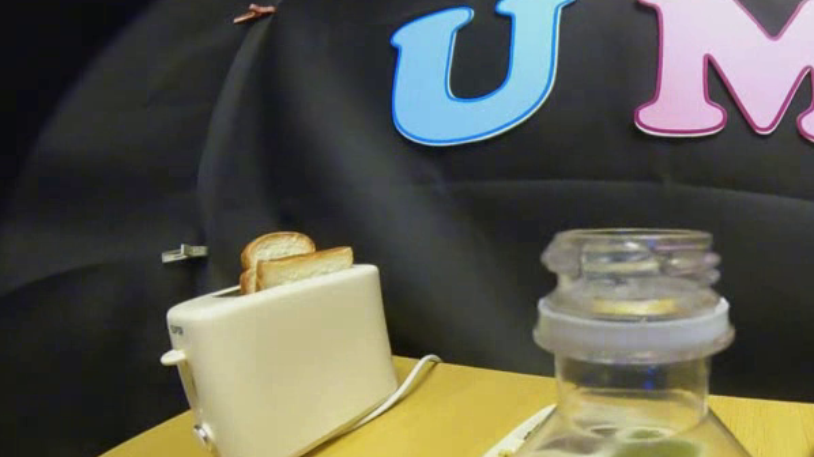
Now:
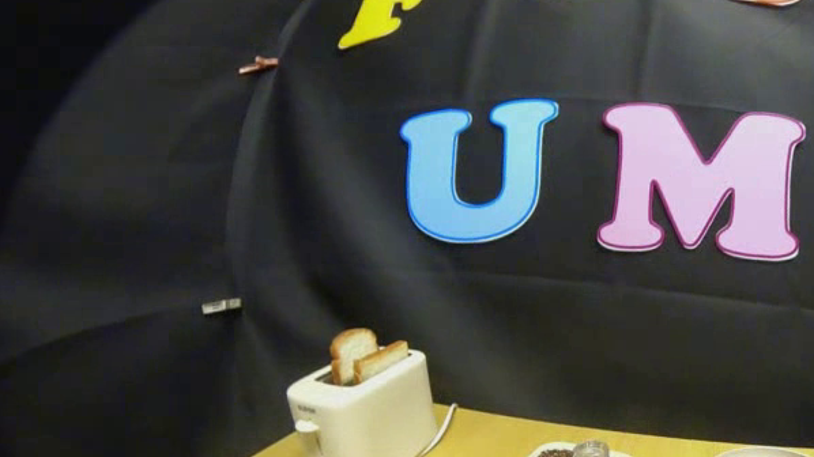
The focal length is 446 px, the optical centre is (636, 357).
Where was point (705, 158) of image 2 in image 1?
[771, 33]
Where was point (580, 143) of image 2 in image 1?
[608, 25]
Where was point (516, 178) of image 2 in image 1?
[525, 64]
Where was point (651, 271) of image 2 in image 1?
[710, 165]
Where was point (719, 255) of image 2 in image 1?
[803, 143]
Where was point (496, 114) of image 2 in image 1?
[503, 5]
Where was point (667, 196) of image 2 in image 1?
[727, 71]
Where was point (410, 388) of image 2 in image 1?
[344, 311]
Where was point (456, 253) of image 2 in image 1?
[448, 160]
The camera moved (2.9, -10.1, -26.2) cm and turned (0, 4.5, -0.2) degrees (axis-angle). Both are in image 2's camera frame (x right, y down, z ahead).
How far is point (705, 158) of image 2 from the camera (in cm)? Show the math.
In image 1: (771, 33)
Lens distortion: too large to triangulate
Depth by eye ≈ 69.2 cm
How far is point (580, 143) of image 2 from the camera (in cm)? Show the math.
In image 1: (608, 25)
Lens distortion: too large to triangulate
Depth by eye ≈ 69.9 cm
